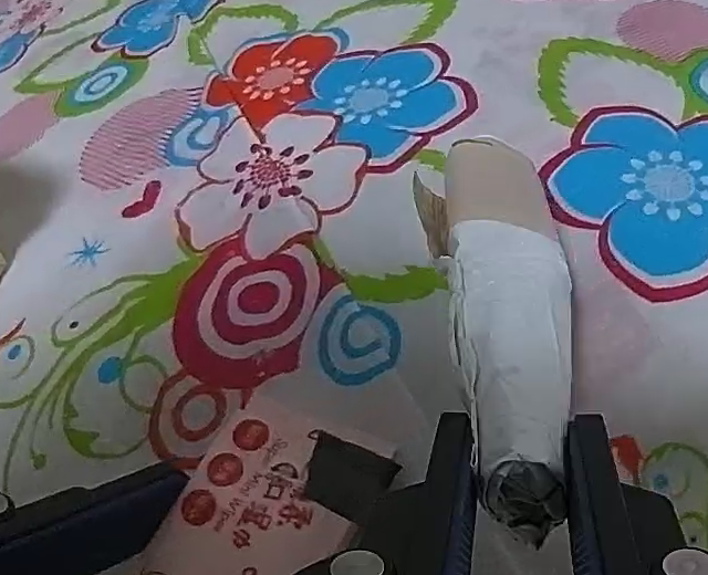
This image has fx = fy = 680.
**hey which is further back, the pack seen at column 248, row 492 or the point at column 81, row 361**
Comparing the point at column 81, row 361 and the pack seen at column 248, row 492, the more distant object is the point at column 81, row 361.

**The point at column 143, row 147 is how far from the camera, in millimeters?**
The camera is separated from the point at column 143, row 147 by 259 mm.

**Estimate how far from the lens the white wrapped roll seen at column 513, row 304 is. Measure in millimeters.**
The z-distance from the camera to the white wrapped roll seen at column 513, row 304 is 126 mm.

**Depth to the point at column 551, row 118, please. Measure in millimeters.**
The distance between the lens and the point at column 551, row 118 is 218 mm.

**i need the depth for the point at column 326, row 97
Measure in millimeters.**
The camera is separated from the point at column 326, row 97 by 254 mm.

**In three-dimensional space, how far apart are the pack seen at column 248, row 492 and the white wrapped roll seen at column 513, row 304, in millimeters?**
The pack seen at column 248, row 492 and the white wrapped roll seen at column 513, row 304 sit about 72 mm from each other.

**Distance of the point at column 126, row 447 from the lens, in millimeters?**
The z-distance from the camera to the point at column 126, row 447 is 172 mm.

**how far is the point at column 143, row 147 from the point at column 126, row 447 in real life
Measure in millimeters.**
Taking depth into account, the point at column 126, row 447 and the point at column 143, row 147 are 131 mm apart.

